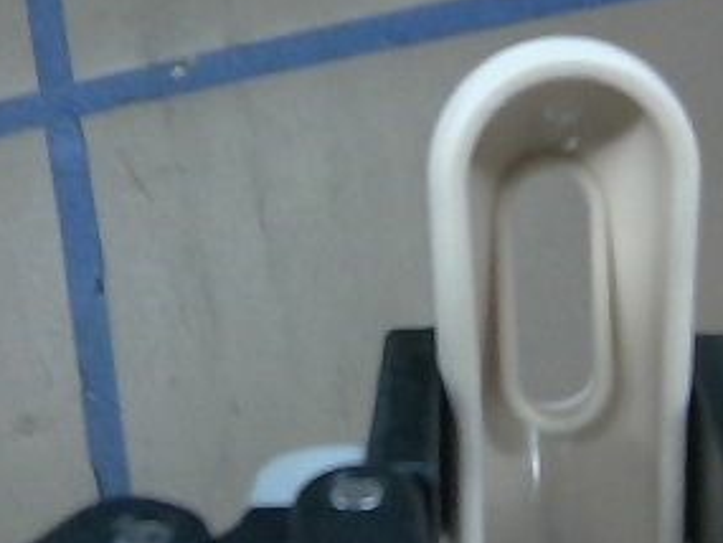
How far off is the surface at x=112, y=323 from whoever took this picture?
1. 0.183 metres
2. 0.310 metres

2.

Quick sanity check: the surface at x=87, y=333 more than 0.43 metres out from the camera?
1. No
2. Yes

1.

Depth to the surface at x=640, y=19, please.
1. 0.418 metres
2. 0.292 metres

2.

I'd like the distance from the camera to the surface at x=161, y=452.
1. 0.183 metres
2. 0.304 metres

2.

From the camera's point of view, how much farther is the surface at x=714, y=26 than the surface at x=455, y=305?
1. 0.209 metres
2. 0.106 metres
3. 0.149 metres
4. 0.075 metres

3.

Report the point-to-point distance between the surface at x=468, y=64 and the surface at x=455, y=305.
1. 0.083 metres
2. 0.041 metres
3. 0.170 metres

3.

Tell me the distance from the camera to the surface at x=468, y=64.
1. 0.299 metres
2. 0.156 metres

1.

What distance separates the surface at x=161, y=452 from the surface at x=714, y=26?
1. 0.318 metres
2. 0.176 metres

2.

